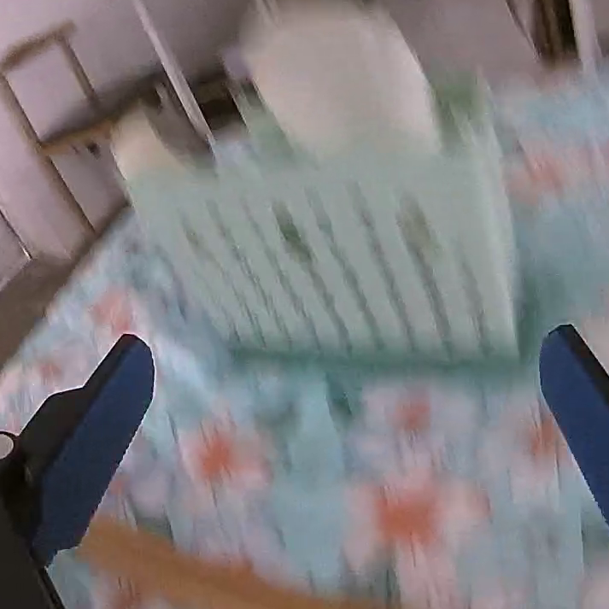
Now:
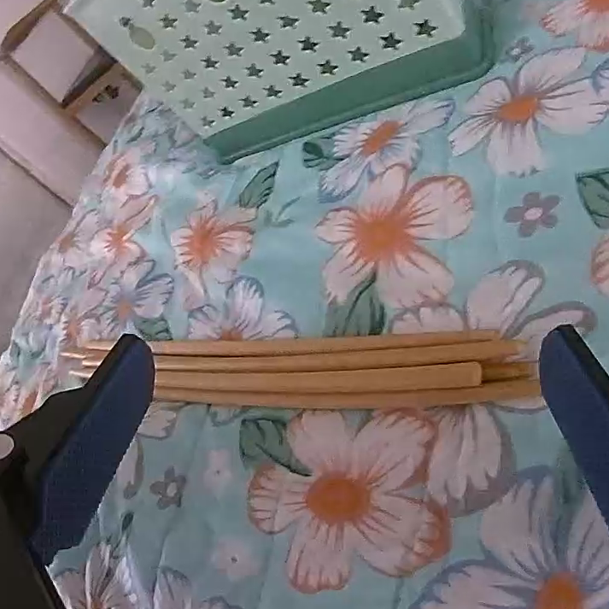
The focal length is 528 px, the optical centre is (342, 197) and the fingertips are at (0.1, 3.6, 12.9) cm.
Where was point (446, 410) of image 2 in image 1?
out of view
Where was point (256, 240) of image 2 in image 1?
[275, 480]
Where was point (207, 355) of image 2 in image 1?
[217, 581]
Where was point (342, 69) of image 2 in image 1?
[388, 340]
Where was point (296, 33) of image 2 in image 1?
[356, 297]
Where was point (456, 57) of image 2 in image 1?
[498, 358]
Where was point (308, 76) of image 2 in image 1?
[353, 334]
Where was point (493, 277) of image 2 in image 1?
[497, 587]
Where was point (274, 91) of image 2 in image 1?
[312, 328]
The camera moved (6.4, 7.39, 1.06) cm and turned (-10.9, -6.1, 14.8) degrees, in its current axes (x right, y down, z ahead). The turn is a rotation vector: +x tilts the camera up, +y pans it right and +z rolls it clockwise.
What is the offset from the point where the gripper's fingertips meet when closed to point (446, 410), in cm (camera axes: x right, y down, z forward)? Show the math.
Same point in image 1: out of view, so can't triangulate
Depth ≈ 14.5 cm
Right of the camera ≈ 3.1 cm
Down from the camera ≈ 6.3 cm
From the fingertips = (right, down, depth) - fingertips = (3.1, 6.3, 14.5) - (0.1, 3.6, 12.9) = (3.0, 2.7, 1.6) cm
Between the fingers? no
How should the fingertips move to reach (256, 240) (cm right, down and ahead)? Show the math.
Same point in image 1: (275, 480)
Lens distortion: noticeable, but triangulation still works here
With the camera's turn undone = (275, 480) rotated by (10.9, 6.1, -14.8) degrees = (390, 362)
Disparity in x = 390 - 256 = 134 px
Pixels from centre = 390 - 342 = 48 px
Depth = (focal length × move right - pixels from centre × move ahead) / disparity = (528 × 6.4 - 48 × 1.06) / 134 = (3379.2 - 50.88) / 134 = 3328.32 / 134 = 24.8 cm
Right of the camera = (x - centre x) × depth / focal length = (256 - 342) × 24.8 / 528 = -4.0 cm
Down from the camera = (y - centre y) × depth / focal length = (240 - 197) × 24.8 / 528 = 2.0 cm
From the fingertips = (right, down, depth) - fingertips = (-4.0, 2.0, 24.8) - (0.1, 3.6, 12.9) = (-4.1, -1.6, 11.9) cm
Between the fingers? no
